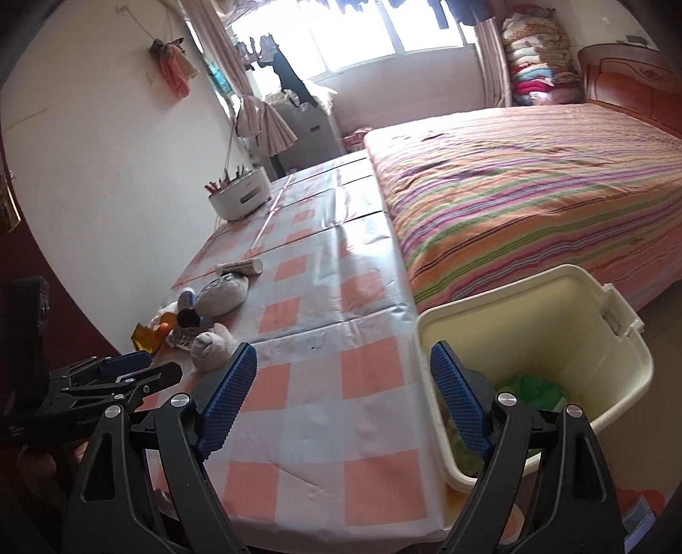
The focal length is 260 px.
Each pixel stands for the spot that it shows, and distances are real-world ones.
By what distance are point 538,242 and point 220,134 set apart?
5.431ft

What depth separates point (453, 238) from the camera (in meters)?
0.333

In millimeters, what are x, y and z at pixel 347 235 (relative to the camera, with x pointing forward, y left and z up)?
(441, -7, 74)

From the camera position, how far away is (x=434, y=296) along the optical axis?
327mm

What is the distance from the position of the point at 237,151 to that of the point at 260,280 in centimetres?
143.8

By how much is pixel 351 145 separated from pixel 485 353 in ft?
7.730

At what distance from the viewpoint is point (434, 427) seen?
154mm

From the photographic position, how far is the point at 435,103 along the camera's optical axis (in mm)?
2139

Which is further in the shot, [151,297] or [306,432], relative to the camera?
[151,297]

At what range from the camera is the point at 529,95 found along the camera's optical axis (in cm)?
149.7

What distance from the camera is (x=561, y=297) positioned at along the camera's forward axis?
0.215 m

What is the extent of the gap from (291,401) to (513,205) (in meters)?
0.403

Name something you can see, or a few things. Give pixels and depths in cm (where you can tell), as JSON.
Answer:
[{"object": "cream plastic bin", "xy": [550, 315], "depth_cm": 22.7}, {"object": "small tube", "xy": [241, 267]}]

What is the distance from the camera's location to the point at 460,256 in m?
0.321

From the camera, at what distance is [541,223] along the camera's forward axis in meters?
0.291

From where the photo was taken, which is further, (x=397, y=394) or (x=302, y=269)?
(x=302, y=269)

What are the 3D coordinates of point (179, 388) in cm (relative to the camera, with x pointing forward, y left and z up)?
(28.4, 22.3, -14.9)
